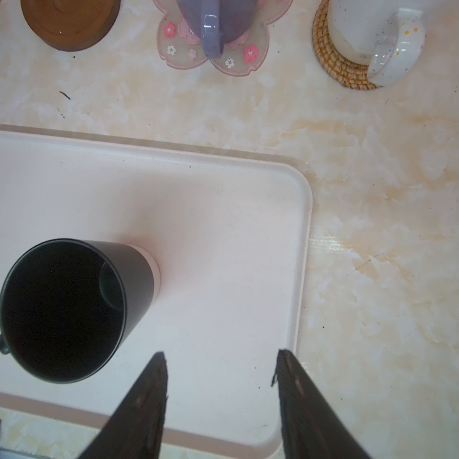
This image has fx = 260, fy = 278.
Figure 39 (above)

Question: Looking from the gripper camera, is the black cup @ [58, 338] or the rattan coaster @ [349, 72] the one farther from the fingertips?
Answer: the rattan coaster

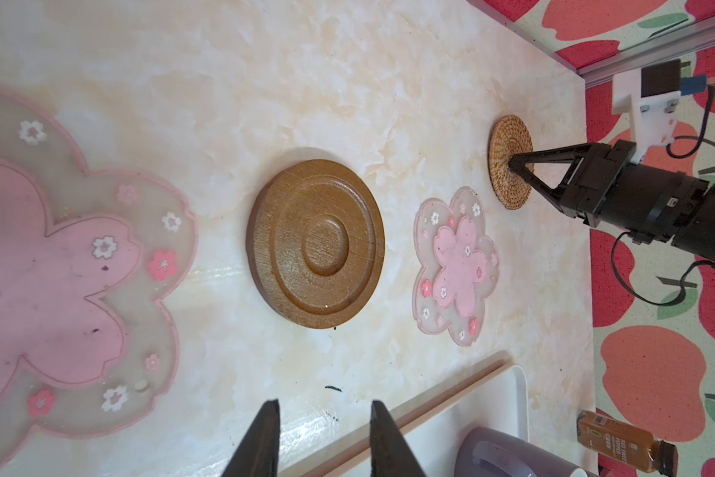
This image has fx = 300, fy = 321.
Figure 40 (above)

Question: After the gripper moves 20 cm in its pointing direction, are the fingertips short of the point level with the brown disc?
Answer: no

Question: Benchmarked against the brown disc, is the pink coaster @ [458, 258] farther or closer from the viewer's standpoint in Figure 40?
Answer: farther

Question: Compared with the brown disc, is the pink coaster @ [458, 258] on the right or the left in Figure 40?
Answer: right

